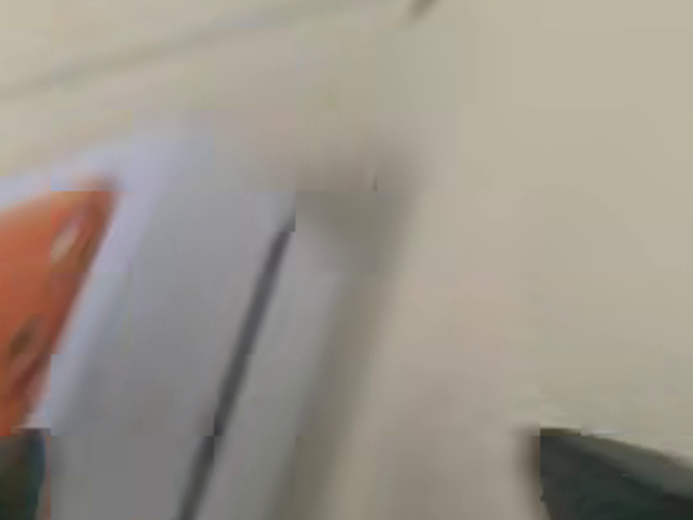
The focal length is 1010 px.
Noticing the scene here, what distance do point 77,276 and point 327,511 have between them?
0.056 meters

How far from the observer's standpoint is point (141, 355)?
14.8 centimetres

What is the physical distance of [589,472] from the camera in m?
0.093

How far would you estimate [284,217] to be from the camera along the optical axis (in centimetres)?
17.7

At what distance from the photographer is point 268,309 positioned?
17.0 centimetres

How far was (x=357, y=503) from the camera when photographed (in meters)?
0.161

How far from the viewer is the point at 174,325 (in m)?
0.154

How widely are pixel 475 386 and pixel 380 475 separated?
0.068ft

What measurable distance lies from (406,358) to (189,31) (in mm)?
125

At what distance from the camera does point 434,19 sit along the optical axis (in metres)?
0.221

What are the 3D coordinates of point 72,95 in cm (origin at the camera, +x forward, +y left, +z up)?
(27.2, 7.4, 4.4)

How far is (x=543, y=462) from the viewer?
0.103 meters

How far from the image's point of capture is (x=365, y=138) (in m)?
0.210

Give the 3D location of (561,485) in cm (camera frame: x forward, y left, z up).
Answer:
(9.9, -2.1, -2.2)

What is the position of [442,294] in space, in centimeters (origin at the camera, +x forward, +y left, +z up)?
(17.9, -1.6, -0.6)

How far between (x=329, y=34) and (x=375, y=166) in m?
0.045
